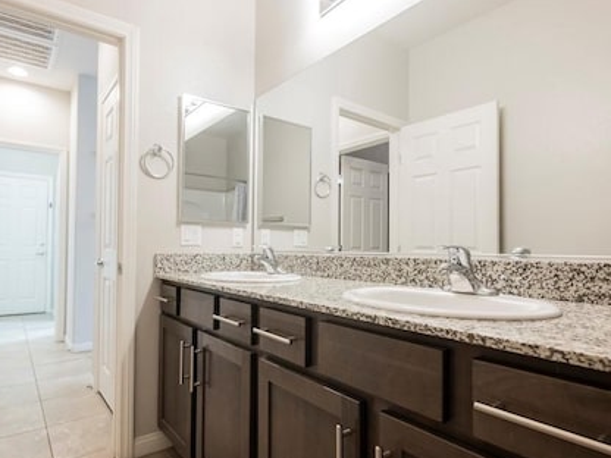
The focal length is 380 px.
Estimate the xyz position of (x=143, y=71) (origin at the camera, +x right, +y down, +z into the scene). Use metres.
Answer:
(-0.80, -0.77, 1.83)

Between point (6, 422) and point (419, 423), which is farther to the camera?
point (6, 422)

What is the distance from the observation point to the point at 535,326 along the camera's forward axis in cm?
68

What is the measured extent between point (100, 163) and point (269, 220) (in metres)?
1.39

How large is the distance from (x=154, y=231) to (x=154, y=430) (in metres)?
0.97

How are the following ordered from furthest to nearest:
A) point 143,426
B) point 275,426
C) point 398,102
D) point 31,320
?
point 31,320 → point 143,426 → point 398,102 → point 275,426

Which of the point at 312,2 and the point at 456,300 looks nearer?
the point at 456,300

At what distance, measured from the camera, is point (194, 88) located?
200cm

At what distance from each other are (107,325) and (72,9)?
1662 millimetres

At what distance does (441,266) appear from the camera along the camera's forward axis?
1.27m

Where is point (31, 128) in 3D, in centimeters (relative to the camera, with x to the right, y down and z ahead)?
(-271, -99, 362)

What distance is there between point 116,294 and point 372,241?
1.23 metres

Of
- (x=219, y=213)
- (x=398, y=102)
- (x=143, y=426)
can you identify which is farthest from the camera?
(x=219, y=213)

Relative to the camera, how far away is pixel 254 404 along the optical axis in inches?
44.0

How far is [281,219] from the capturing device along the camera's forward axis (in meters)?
2.10

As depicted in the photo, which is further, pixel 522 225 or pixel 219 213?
pixel 219 213

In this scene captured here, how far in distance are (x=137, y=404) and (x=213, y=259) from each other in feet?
2.58

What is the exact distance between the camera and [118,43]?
70.4 inches

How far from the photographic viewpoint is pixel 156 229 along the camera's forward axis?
184cm

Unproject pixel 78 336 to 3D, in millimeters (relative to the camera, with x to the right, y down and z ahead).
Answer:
(-2065, 982, 3293)

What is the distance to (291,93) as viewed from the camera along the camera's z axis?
2.02m

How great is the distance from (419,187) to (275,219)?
0.94m

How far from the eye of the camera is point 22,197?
17.0 feet
